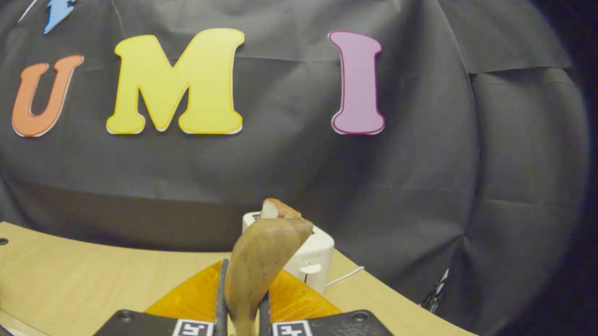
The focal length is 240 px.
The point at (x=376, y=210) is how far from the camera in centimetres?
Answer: 63.7 cm
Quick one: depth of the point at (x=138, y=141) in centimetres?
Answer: 45.2 cm
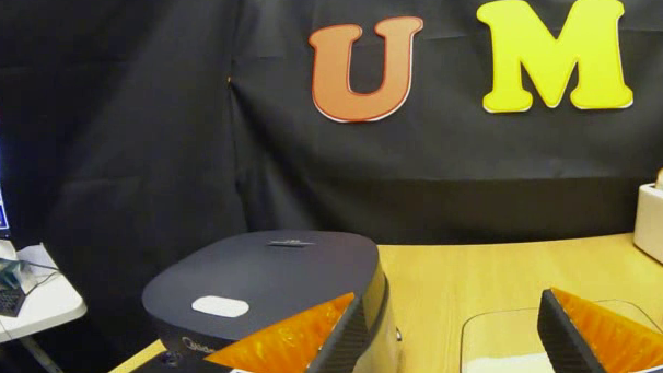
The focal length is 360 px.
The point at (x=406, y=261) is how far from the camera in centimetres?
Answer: 72.0 cm
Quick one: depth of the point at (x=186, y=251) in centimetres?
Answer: 92.8 cm
